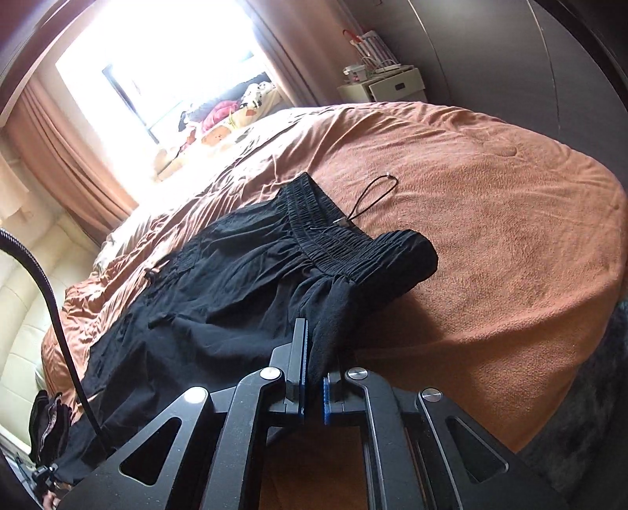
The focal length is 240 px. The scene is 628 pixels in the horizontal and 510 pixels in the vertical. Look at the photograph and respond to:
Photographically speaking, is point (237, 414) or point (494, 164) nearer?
point (237, 414)

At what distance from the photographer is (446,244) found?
19.9cm

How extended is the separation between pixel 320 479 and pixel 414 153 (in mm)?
397

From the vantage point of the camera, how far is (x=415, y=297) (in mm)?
180

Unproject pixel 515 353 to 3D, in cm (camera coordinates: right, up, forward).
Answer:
(13.2, -5.4, 11.7)

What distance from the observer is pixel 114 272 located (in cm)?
88.3

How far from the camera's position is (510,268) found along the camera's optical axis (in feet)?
0.501

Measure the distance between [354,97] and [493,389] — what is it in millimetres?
1595

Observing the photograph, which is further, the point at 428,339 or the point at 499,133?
the point at 499,133

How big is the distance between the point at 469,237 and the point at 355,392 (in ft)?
0.598

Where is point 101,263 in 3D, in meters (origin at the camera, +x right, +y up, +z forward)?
(-1.192, 0.040, 1.036)

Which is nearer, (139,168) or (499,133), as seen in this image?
(499,133)

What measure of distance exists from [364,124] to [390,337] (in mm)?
464

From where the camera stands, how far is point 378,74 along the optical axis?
3.604 ft

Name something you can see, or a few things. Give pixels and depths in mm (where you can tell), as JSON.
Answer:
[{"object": "white nightstand", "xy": [387, 84], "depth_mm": 1070}, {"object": "black cable", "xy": [52, 306]}]

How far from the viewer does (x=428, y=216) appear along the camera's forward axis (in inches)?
9.00

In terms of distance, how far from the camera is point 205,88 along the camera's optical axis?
5.751 ft

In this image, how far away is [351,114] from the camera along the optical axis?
50.4cm
